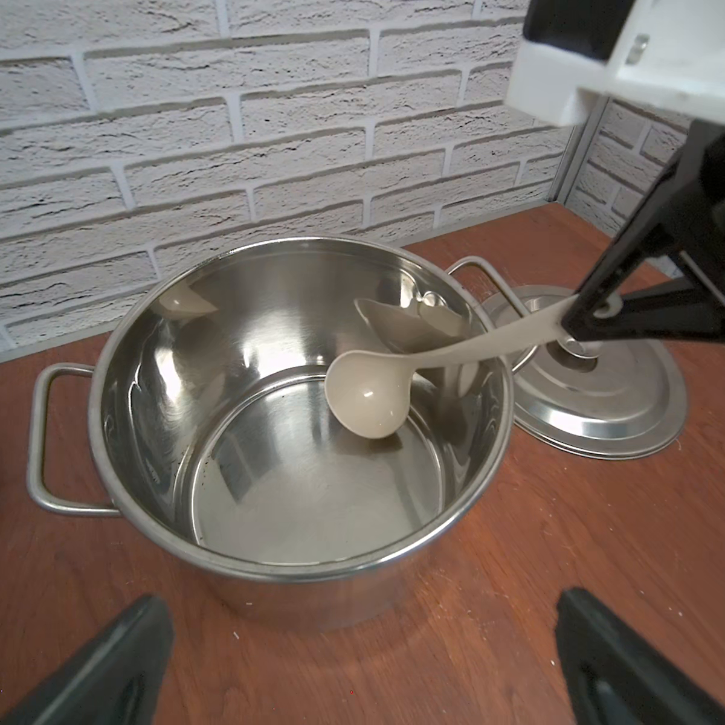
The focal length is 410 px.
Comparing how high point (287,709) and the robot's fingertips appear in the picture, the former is lower.
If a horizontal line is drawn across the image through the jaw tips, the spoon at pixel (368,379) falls above it.
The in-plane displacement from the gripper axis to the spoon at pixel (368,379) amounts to 0.1 in right and 3.2 in down.
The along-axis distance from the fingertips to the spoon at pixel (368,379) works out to 10.2 in.
